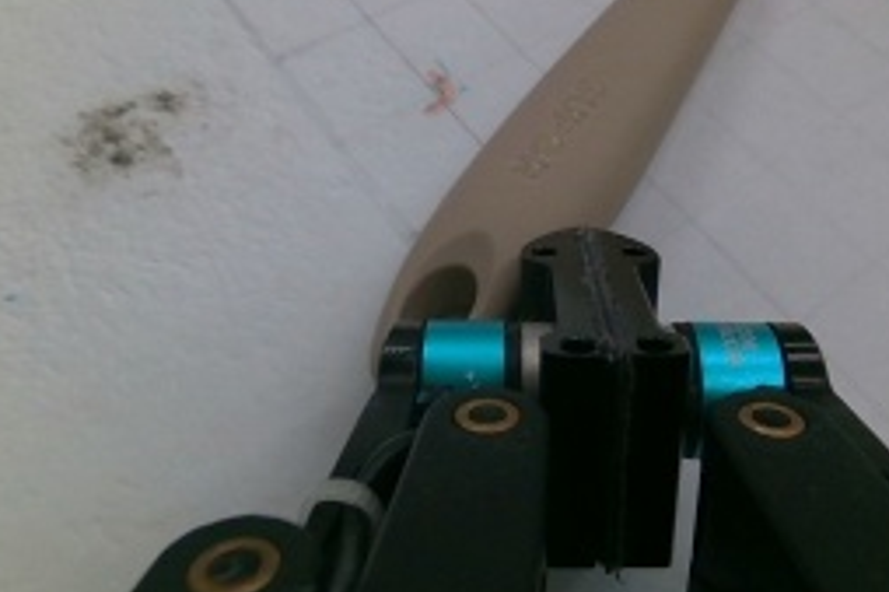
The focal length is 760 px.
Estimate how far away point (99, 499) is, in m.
0.101
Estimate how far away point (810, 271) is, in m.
0.125
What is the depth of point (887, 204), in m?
0.132
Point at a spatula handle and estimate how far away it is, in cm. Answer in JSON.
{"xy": [589, 124], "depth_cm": 11.3}
